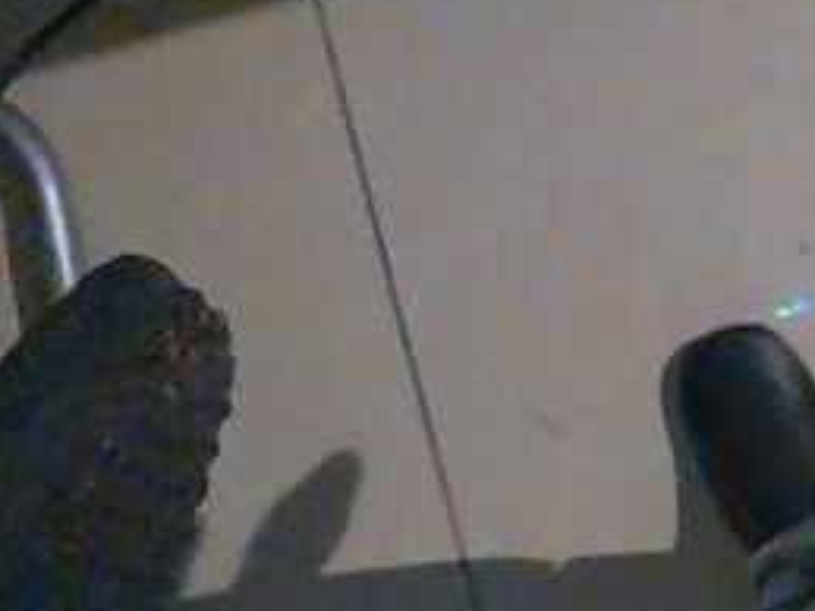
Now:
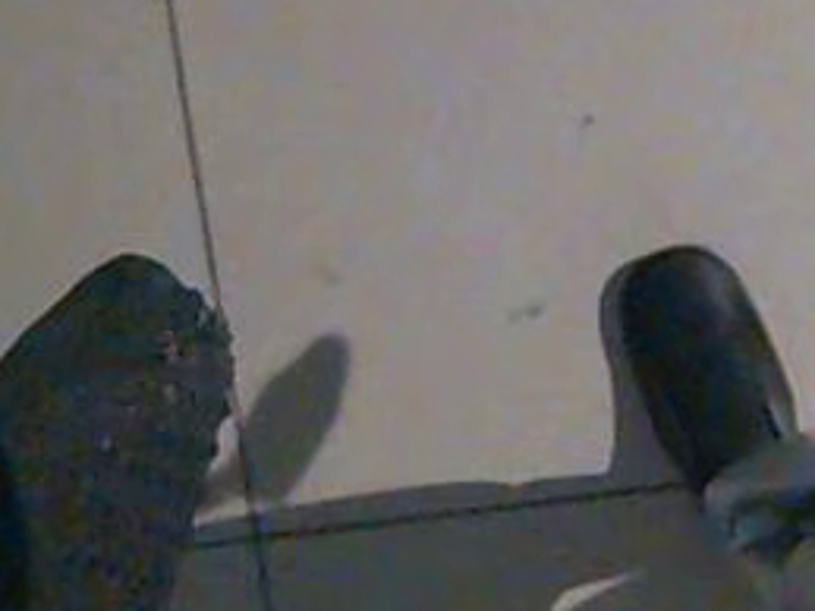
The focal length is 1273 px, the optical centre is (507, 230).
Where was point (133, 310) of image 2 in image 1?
on the gripper
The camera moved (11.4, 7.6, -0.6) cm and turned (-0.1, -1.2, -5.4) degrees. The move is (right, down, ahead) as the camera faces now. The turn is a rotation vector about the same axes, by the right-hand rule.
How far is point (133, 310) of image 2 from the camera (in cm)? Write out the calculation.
In image 1: it moves with the camera, so can't triangulate
Depth by eye ≈ 9.2 cm
